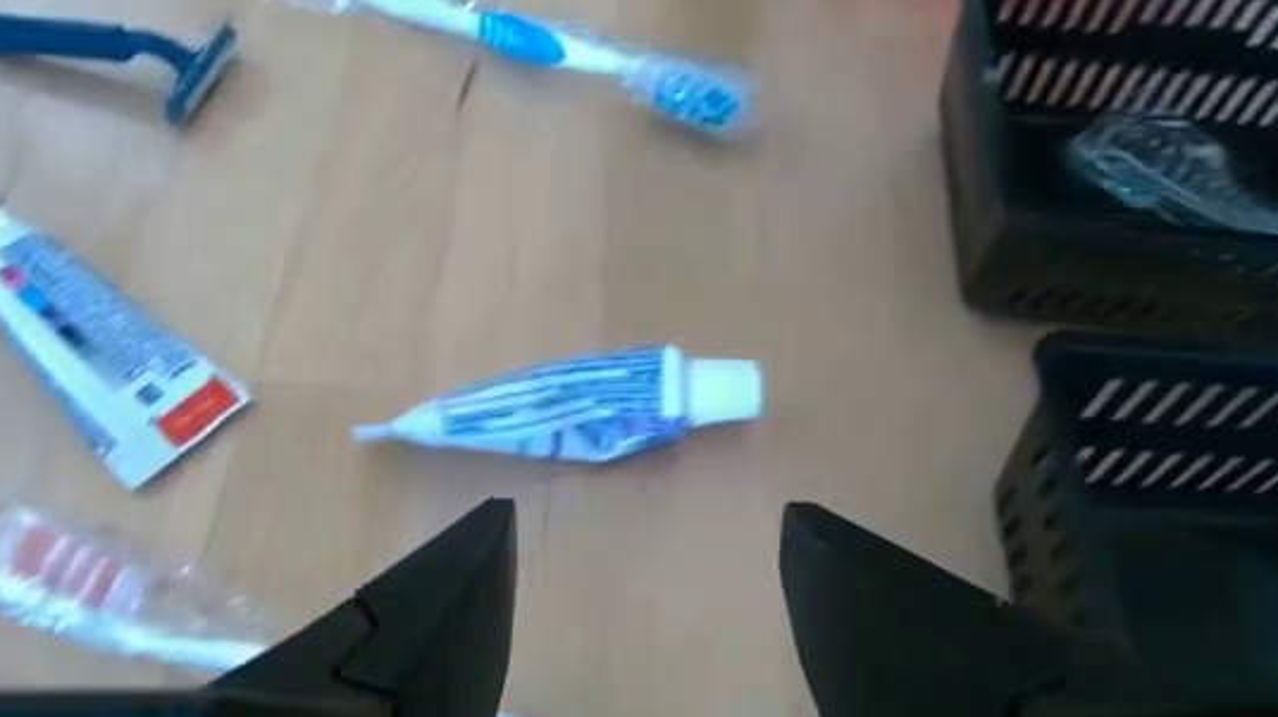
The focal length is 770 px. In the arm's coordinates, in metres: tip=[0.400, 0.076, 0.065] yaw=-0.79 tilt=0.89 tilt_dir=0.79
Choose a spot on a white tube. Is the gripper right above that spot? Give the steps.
White tube: pixel (559, 408)
Going straight down, the gripper lands at: (633, 655)
Error right in the image ≈ -0.018 m
Error up in the image ≈ 0.053 m
Image right, in the arm's axes = (cos(yaw), sin(yaw)) = (cos(-0.79), sin(-0.79)) = (0.704, -0.710)
Image up, in the arm's axes = (-sin(yaw), cos(yaw)) = (0.710, 0.704)
Move = error right · image right + error up · image up = -0.018 · (0.704, -0.710) + 0.053 · (0.710, 0.704) = (0.025, 0.050) m
Target = tip + move = (0.400, 0.076) + (0.025, 0.050) = (0.425, 0.126) m
Distance to move = √(0.025² + 0.050²) = 0.056 m
Lined up (within 0.02 m)? 0.056 ≥ 0.02, so no
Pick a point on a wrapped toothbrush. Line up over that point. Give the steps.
Wrapped toothbrush: pixel (540, 46)
Going straight down, the gripper lands at: (633, 655)
Error right in the image ≈ -0.028 m
Error up in the image ≈ 0.201 m
Image right, in the arm's axes = (cos(yaw), sin(yaw)) = (cos(-0.79), sin(-0.79)) = (0.704, -0.710)
Image up, in the arm's axes = (-sin(yaw), cos(yaw)) = (0.710, 0.704)
Move = error right · image right + error up · image up = -0.028 · (0.704, -0.710) + 0.201 · (0.710, 0.704) = (0.123, 0.161) m
Target = tip + move = (0.400, 0.076) + (0.123, 0.161) = (0.523, 0.237) m
Distance to move = √(0.123² + 0.161²) = 0.203 m
Already lined up (within 0.02 m)? 0.203 ≥ 0.02, so no
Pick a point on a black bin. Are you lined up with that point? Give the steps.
Black bin: pixel (1162, 156)
Going straight down, the gripper lands at: (633, 655)
Error right in the image ≈ 0.173 m
Error up in the image ≈ 0.155 m
Image right, in the arm's axes = (cos(yaw), sin(yaw)) = (cos(-0.79), sin(-0.79)) = (0.704, -0.710)
Image up, in the arm's axes = (-sin(yaw), cos(yaw)) = (0.710, 0.704)
Move = error right · image right + error up · image up = 0.173 · (0.704, -0.710) + 0.155 · (0.710, 0.704) = (0.232, -0.014) m
Target = tip + move = (0.400, 0.076) + (0.232, -0.014) = (0.632, 0.062) m
Distance to move = √(0.232² + (-0.014)²) = 0.232 m
Lined up (within 0.02 m)? 0.232 ≥ 0.02, so no
